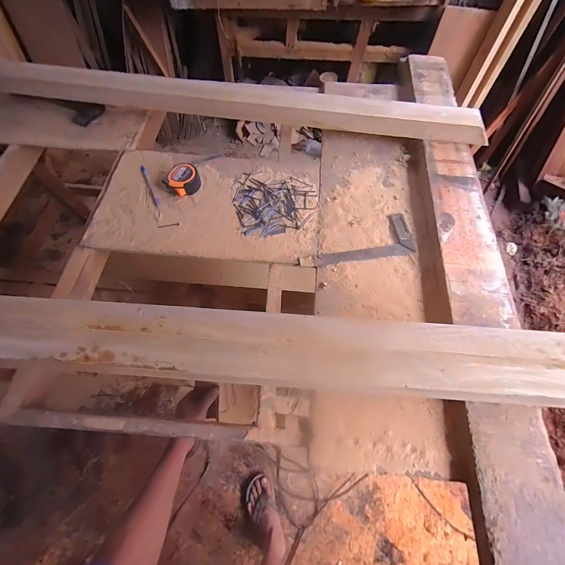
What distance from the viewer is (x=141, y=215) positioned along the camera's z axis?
608 millimetres

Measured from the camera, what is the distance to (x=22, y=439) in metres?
1.101

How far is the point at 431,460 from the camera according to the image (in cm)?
41.2

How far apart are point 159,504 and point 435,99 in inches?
43.94

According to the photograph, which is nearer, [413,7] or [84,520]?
[84,520]

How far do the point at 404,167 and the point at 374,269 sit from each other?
1.023 feet

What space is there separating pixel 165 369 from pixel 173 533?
3.567 feet

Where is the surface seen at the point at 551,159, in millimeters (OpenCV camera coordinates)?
(1572, -719, 1528)

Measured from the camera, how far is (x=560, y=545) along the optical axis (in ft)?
1.138

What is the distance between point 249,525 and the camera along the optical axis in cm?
98.9

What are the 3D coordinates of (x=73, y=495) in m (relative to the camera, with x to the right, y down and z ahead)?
(-0.835, 0.850, 1.042)

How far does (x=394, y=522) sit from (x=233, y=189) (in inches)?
52.10

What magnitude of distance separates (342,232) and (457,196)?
28.0 cm

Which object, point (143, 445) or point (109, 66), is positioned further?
point (109, 66)

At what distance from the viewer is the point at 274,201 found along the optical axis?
62.8 cm

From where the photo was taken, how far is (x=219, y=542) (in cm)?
98.1

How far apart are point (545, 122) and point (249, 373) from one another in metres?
2.142

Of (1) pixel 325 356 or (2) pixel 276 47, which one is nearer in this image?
(1) pixel 325 356

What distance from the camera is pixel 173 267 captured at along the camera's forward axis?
1338mm

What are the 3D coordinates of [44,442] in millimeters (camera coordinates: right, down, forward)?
(-978, 657, 1076)

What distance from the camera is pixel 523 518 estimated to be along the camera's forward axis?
35.7cm

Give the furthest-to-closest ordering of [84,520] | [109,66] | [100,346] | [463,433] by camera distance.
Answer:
[109,66] > [84,520] > [463,433] > [100,346]

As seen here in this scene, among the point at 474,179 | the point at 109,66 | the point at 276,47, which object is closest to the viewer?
the point at 474,179
